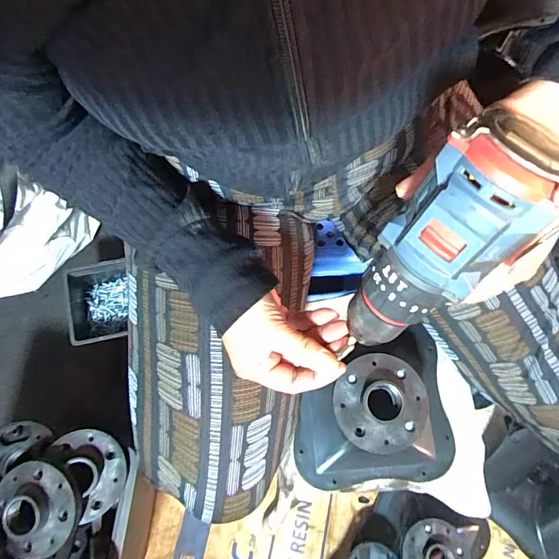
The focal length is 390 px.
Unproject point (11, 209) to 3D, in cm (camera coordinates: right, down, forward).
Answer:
(-36.0, -9.4, 52.4)

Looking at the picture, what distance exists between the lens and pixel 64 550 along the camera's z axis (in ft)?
1.430

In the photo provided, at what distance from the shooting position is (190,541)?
2.248 ft

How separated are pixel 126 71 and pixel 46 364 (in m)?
0.676

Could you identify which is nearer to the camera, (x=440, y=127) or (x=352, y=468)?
(x=440, y=127)

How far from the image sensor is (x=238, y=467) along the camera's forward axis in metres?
0.379

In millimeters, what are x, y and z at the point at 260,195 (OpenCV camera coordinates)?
(-18, -79, 367)

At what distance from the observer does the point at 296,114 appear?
0.213 meters

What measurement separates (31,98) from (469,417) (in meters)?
0.531

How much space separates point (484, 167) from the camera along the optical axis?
0.541 feet

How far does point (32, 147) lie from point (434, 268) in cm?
30.7

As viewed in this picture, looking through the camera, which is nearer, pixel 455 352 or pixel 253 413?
pixel 253 413

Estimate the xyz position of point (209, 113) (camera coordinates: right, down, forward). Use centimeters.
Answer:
(-3.9, -9.2, 21.5)

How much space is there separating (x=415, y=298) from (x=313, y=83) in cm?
12.6

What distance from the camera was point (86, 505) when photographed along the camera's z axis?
45.1 centimetres

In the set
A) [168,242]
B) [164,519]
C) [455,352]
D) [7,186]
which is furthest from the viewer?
[164,519]

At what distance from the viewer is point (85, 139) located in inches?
12.55

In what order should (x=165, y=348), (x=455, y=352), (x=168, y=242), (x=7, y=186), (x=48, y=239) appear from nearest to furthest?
(x=168, y=242)
(x=165, y=348)
(x=455, y=352)
(x=7, y=186)
(x=48, y=239)

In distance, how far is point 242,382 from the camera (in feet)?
1.242

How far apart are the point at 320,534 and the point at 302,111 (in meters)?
0.698

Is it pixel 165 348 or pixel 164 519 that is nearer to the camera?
pixel 165 348

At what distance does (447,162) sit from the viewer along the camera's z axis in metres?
0.177

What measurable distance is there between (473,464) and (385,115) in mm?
413
